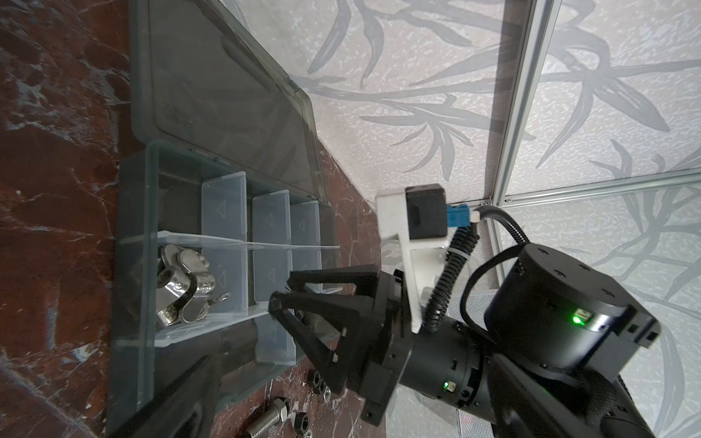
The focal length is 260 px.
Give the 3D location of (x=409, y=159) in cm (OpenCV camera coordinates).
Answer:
(15.3, -14.4, 68.1)

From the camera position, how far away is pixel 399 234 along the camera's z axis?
0.572 ft

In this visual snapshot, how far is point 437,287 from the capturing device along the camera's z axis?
17.5 cm

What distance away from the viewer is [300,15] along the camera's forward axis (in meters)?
0.376

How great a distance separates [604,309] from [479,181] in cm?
69.1

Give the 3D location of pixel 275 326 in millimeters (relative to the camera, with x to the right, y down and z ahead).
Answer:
(-86, 116, 308)

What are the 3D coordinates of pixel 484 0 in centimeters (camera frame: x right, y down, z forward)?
(18.4, -27.9, 35.8)

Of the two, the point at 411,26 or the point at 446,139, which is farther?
the point at 446,139

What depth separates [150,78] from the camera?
0.224 metres

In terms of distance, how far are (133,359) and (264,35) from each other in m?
0.409

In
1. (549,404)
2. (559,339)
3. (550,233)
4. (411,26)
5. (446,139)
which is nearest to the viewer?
(549,404)

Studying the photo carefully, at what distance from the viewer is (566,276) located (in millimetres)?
153

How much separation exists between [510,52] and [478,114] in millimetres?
131

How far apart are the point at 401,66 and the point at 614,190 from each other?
73.8 centimetres

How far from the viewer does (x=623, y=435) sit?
0.514 ft

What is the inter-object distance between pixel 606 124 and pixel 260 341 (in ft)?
2.503

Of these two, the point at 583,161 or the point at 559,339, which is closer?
the point at 559,339

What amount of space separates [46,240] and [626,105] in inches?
32.65

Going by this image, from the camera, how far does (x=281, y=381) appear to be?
0.358 metres

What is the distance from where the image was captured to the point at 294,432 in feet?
1.217

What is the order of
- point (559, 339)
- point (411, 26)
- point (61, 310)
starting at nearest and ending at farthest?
point (559, 339) < point (61, 310) < point (411, 26)

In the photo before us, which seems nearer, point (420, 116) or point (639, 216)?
point (420, 116)

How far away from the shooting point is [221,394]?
0.226 m
